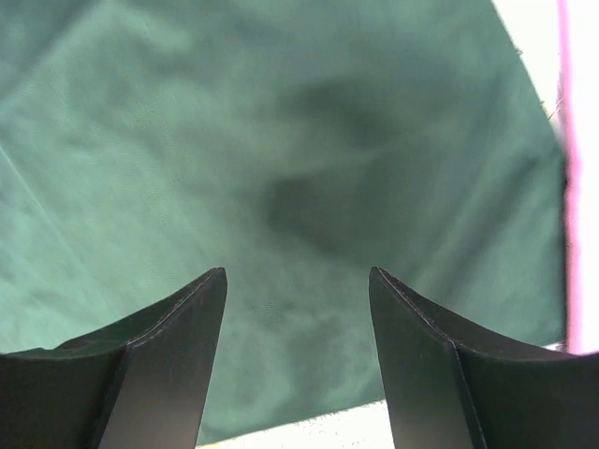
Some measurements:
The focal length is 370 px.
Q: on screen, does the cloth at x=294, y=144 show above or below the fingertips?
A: Above.
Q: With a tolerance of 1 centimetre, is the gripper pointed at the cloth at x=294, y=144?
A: nope
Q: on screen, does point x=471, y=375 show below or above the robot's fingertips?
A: Below.
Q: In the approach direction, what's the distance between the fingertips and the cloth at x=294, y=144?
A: Approx. 58 millimetres.
